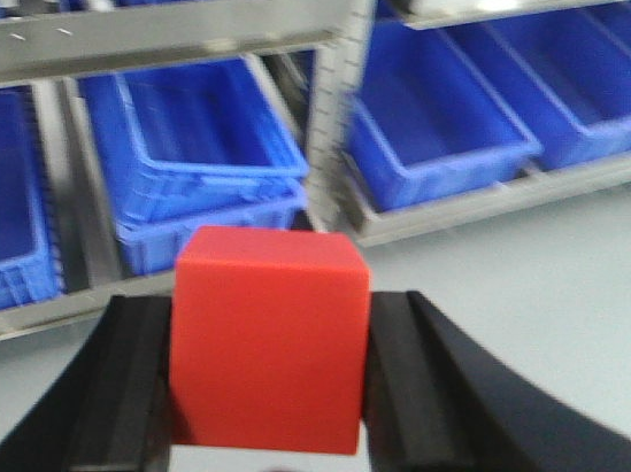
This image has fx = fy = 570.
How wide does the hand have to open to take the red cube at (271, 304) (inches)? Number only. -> 1.3
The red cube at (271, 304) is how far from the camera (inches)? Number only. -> 3.9
